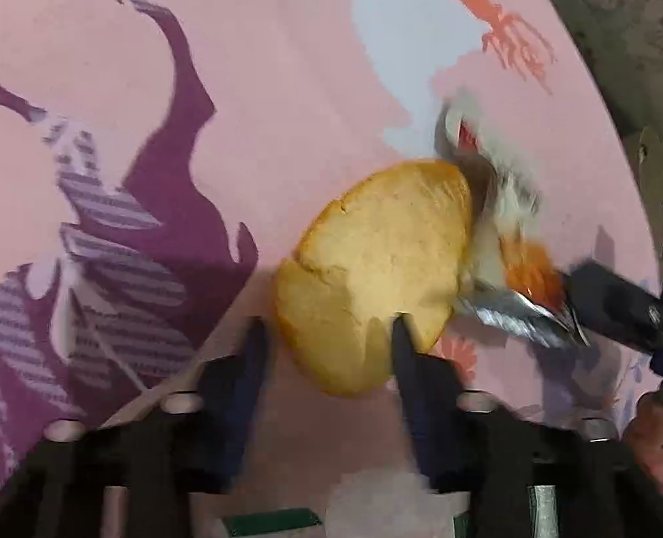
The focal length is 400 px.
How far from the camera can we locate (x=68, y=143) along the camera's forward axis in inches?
4.08

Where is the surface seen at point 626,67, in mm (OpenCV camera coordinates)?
(394, -255, 374)

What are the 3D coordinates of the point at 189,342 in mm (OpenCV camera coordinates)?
(-44, 24, 120)

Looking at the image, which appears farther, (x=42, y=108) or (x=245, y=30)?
(x=245, y=30)

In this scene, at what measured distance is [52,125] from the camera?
101 mm

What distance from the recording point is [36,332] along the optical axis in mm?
96

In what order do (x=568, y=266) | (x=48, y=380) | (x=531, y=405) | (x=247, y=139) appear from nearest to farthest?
(x=48, y=380) < (x=247, y=139) < (x=531, y=405) < (x=568, y=266)

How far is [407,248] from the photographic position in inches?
5.33

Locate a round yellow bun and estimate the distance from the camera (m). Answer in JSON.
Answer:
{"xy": [374, 290], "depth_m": 0.128}

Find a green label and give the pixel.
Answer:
[273, 522]

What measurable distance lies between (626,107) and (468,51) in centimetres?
41.5

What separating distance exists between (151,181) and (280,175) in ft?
0.147

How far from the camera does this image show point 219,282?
0.412ft

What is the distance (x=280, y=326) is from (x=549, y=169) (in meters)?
0.198

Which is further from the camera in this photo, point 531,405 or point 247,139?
point 531,405

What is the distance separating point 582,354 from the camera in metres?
0.230

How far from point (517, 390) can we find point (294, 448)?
126 mm

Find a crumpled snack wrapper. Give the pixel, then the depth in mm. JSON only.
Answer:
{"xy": [511, 251], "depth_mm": 149}

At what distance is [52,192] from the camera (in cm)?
10.1

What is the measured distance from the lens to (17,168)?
0.312ft
